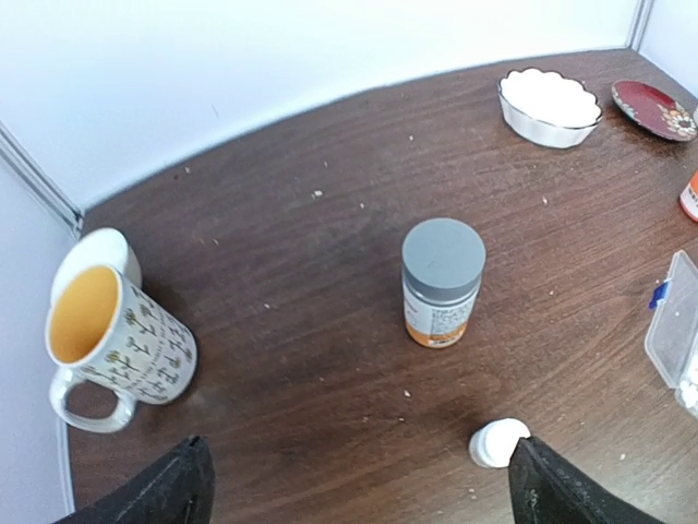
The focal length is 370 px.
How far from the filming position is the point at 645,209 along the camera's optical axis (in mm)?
337

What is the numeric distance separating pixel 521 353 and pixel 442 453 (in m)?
0.11

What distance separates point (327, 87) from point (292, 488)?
1.687 feet

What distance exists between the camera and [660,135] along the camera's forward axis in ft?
1.30

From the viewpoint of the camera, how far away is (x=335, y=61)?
476 millimetres

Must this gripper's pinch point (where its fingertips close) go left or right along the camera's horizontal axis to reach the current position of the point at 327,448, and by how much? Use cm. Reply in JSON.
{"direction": "left", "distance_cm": 2.6}

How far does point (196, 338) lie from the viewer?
13.05 inches

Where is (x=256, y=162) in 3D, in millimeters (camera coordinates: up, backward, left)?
(144, -451, 133)

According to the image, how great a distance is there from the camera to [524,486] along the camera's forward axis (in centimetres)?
8.7

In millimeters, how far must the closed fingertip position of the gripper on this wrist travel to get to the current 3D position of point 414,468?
189

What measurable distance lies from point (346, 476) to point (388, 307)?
0.15 m

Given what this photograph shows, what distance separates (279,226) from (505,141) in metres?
0.29

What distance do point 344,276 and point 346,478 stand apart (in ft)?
0.59

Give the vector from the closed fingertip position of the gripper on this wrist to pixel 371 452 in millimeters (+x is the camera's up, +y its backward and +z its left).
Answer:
(-86, -169, -8)

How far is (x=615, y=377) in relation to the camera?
0.26 meters

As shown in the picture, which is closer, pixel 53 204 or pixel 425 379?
pixel 425 379

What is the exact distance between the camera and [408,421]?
0.27m

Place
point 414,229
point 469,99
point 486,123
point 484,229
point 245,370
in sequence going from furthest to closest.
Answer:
point 469,99 > point 486,123 > point 484,229 > point 245,370 > point 414,229

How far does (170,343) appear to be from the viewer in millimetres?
276

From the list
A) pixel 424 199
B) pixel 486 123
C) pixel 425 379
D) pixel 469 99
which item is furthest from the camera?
pixel 469 99

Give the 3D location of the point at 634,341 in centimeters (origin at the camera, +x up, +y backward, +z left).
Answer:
(-6.3, -26.9, -25.3)

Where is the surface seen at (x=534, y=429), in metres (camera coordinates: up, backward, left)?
(-0.124, -0.250, -0.139)

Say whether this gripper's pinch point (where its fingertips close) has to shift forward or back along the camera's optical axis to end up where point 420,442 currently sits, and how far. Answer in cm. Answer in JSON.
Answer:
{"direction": "forward", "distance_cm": 16.8}

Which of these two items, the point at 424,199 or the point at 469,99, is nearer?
the point at 424,199

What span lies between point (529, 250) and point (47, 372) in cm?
58.6

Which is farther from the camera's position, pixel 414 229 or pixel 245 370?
pixel 245 370

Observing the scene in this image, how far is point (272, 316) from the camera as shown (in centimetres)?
33.4
